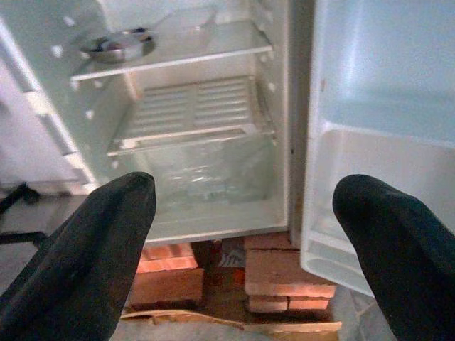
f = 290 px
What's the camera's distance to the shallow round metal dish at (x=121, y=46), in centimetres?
Estimated at 49.3 centimetres.
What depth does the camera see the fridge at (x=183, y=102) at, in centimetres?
The depth is 68.5 centimetres.
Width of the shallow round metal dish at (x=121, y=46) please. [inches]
Probably around 1.9 inches.
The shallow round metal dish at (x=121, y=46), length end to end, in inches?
I'd put the shallow round metal dish at (x=121, y=46) at 4.6 inches.
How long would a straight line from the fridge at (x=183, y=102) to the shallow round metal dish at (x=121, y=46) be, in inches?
The distance is about 8.4 inches.
